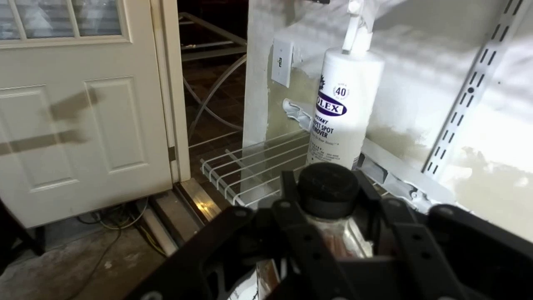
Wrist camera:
Vertical direction in the photo, the white spray bottle at <352, 68> to the black cap at <328, 183>: down.
Compared with the black cap at <328, 183>, the white spray bottle at <352, 68> is, in distance from the camera, farther.
To bring the white spray bottle at <352, 68> to the horizontal middle of the image, push it to the left.
